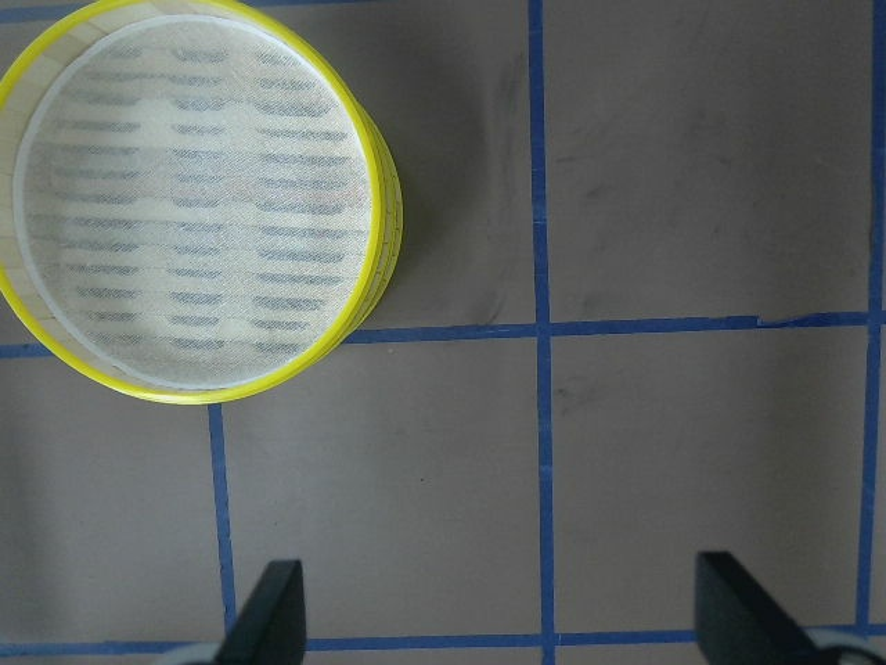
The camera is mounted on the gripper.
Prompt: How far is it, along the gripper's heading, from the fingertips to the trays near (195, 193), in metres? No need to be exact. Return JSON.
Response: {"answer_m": 0.22}

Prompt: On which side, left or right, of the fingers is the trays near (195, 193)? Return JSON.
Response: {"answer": "left"}

